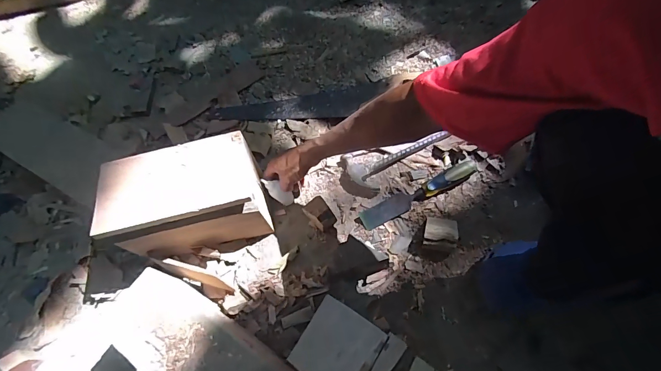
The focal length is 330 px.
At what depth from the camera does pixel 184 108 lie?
803 millimetres

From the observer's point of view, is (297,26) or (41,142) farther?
(297,26)

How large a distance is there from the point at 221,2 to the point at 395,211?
0.795 meters

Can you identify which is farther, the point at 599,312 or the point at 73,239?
the point at 73,239

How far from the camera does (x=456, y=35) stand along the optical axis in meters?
0.801

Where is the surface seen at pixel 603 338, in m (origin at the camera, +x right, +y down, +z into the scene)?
(0.401, 0.226, 0.490)

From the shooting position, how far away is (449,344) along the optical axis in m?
0.526

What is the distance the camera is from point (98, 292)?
24.01 inches

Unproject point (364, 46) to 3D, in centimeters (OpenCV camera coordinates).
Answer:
(8.4, -34.1, 81.8)

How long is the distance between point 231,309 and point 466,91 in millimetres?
476

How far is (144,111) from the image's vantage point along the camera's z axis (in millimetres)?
795

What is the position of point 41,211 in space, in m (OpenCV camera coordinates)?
(-0.597, 0.053, 0.687)

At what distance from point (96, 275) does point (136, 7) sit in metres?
0.801

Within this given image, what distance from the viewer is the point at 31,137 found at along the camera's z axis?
27.84 inches

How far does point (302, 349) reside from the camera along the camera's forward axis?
266 millimetres

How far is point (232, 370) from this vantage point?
421 millimetres

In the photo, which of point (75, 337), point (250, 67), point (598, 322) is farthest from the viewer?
point (250, 67)

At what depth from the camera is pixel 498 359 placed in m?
0.511

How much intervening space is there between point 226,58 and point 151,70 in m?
0.200

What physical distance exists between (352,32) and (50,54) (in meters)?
0.854

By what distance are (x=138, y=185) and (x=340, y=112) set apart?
0.411 meters

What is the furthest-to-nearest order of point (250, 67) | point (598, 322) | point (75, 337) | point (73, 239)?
point (250, 67), point (73, 239), point (75, 337), point (598, 322)

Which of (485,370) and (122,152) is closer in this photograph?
(485,370)
